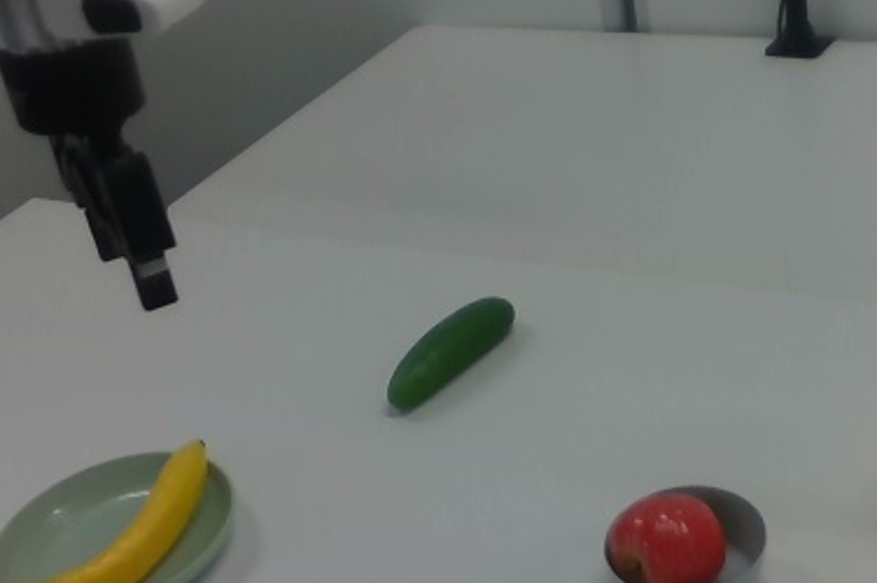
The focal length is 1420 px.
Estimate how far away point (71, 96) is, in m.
0.810
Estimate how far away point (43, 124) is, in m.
0.818
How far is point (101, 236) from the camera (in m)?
0.932
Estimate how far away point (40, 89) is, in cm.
80.7
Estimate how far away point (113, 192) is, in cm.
81.0
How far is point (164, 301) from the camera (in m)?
0.868
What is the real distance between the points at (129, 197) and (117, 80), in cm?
6.8
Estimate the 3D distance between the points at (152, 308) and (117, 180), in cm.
9.5
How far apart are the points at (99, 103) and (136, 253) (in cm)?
8.8
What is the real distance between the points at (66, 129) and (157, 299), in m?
0.114
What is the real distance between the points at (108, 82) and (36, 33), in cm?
4.9
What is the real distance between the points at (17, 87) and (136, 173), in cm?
8.3
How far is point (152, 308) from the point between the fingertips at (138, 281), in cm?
4.9
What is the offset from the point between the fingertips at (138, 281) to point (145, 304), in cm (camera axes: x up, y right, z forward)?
-1.6, 1.8, -4.4
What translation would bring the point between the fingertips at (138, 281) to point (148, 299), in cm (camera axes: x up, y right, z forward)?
-1.3, 2.0, -4.5
